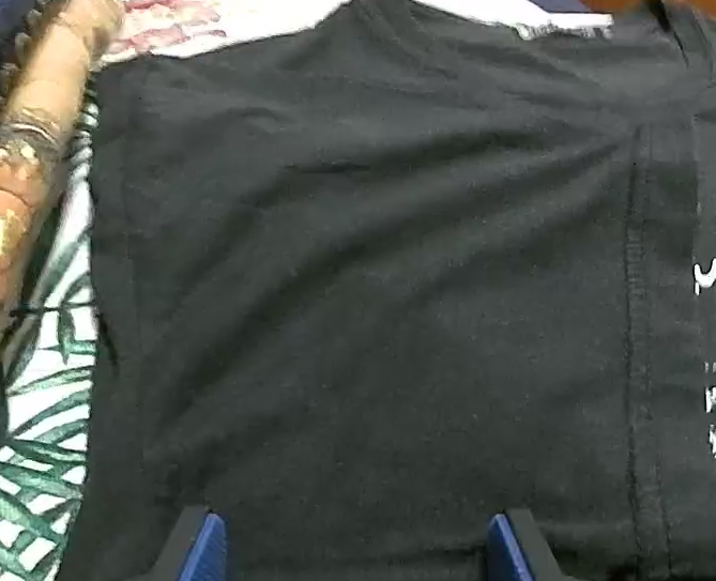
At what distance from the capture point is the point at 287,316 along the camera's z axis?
0.163 meters

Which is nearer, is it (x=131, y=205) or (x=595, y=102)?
(x=131, y=205)

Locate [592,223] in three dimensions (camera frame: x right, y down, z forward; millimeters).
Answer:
(72, -22, 195)

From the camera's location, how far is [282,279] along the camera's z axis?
17.1 cm

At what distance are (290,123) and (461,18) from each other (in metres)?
0.139

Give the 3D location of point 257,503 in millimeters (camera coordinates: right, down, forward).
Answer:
(-21, 43, 128)

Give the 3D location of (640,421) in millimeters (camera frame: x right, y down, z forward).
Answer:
(66, 29, 141)

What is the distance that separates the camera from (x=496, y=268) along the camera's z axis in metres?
0.178

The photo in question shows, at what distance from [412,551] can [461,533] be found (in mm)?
11

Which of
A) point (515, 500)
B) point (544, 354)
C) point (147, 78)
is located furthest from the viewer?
point (147, 78)

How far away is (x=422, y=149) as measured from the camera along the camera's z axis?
217 mm

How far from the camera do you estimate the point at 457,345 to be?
0.157m

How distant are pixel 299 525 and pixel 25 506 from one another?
6.5cm

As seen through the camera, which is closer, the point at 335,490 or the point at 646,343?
the point at 335,490

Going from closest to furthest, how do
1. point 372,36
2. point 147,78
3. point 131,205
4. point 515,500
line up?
point 515,500 → point 131,205 → point 147,78 → point 372,36

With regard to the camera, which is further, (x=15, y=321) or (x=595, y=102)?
(x=595, y=102)

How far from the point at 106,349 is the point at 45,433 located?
0.089ft

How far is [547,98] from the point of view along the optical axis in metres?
0.255

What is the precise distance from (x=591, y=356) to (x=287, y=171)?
0.349 feet

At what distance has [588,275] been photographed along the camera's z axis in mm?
177

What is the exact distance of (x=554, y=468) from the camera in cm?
13.2

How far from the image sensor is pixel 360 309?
0.165m
